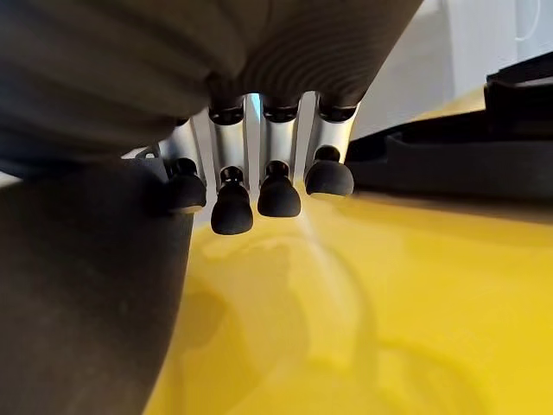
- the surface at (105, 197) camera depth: 68 mm
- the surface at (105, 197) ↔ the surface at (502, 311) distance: 178 mm
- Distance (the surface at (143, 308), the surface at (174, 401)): 109 mm
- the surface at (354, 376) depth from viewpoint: 134 mm
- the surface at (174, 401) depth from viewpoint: 149 mm
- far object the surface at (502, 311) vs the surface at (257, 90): The surface at (502, 311)
